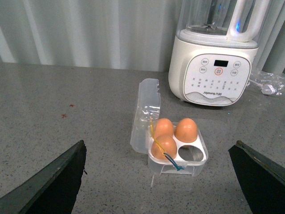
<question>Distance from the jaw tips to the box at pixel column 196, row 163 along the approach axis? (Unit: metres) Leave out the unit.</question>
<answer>0.122</answer>
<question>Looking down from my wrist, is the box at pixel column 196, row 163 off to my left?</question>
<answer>no</answer>
